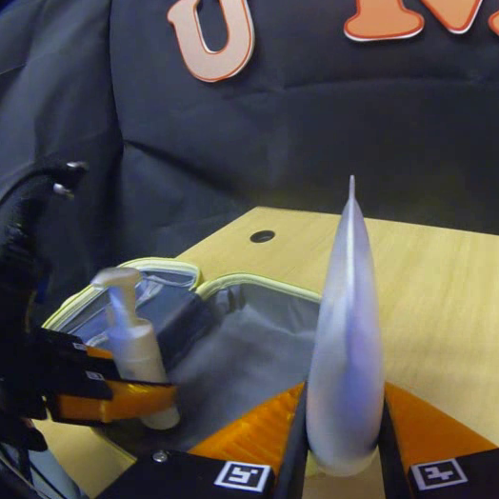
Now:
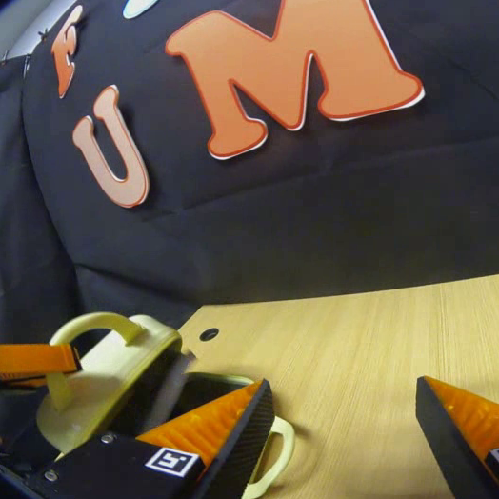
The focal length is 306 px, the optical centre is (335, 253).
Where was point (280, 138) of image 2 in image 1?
[435, 37]
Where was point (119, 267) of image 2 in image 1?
[176, 150]
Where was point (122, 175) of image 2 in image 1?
[218, 47]
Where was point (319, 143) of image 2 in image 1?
[477, 53]
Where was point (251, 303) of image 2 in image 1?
[320, 216]
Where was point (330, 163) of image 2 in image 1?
[484, 76]
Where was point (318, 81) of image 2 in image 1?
[494, 0]
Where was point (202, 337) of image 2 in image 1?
[253, 238]
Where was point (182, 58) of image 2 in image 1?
out of view
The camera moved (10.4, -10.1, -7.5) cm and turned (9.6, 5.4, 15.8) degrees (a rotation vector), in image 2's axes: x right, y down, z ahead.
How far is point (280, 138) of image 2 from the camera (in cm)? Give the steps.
Match in image 1: (435, 37)
Lens distortion: too large to triangulate
Depth by eye: about 44.3 cm
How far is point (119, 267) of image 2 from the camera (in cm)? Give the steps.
Match in image 1: (176, 150)
Lens distortion: too large to triangulate
Depth by eye: about 70.9 cm
